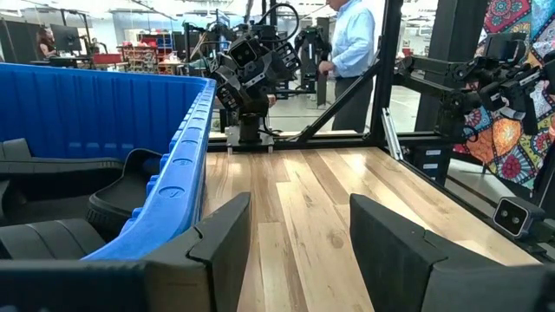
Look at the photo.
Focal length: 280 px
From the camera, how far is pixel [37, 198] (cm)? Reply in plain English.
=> Seen from the camera, pixel [37, 198] lies at a depth of 41.1 centimetres.
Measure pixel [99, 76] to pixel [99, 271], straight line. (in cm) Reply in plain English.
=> Going straight from pixel [99, 76] to pixel [99, 271] covers 60.0 centimetres.
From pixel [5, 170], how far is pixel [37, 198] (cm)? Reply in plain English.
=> From pixel [5, 170] to pixel [37, 198] it is 6.0 centimetres.
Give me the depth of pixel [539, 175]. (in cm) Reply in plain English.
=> Pixel [539, 175] has a depth from the camera of 213.1 centimetres.
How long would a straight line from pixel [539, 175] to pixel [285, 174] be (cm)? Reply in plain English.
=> Between pixel [539, 175] and pixel [285, 174], the distance is 249.3 centimetres.
